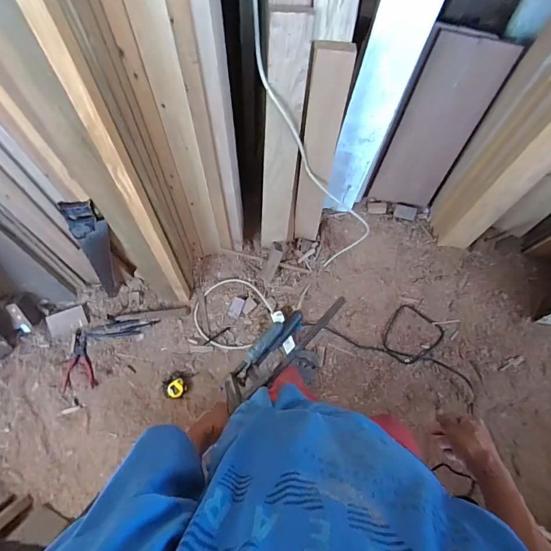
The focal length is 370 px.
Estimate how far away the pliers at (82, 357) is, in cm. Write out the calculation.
Opposite edges: (82, 329), (91, 388)
True span across the line of sight ≈ 21.4 cm
Span in pixels = sqrt((91 - 82)^2 + (388 - 329)^2) = 60 px
Distance from the camera = focal length * true span / span in pixels = 370 * 21.4 / 60 = 132.0 cm
